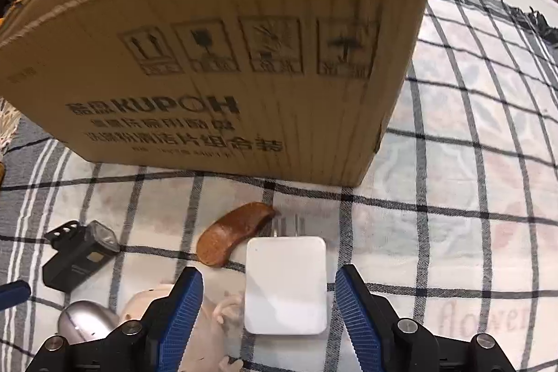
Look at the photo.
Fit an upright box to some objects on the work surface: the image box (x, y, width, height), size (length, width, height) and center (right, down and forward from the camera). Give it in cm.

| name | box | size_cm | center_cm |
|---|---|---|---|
| black bicycle light | [42, 220, 78, 73] | [7.5, 5.6, 2.7] | [-15.5, 4.3, 17.4] |

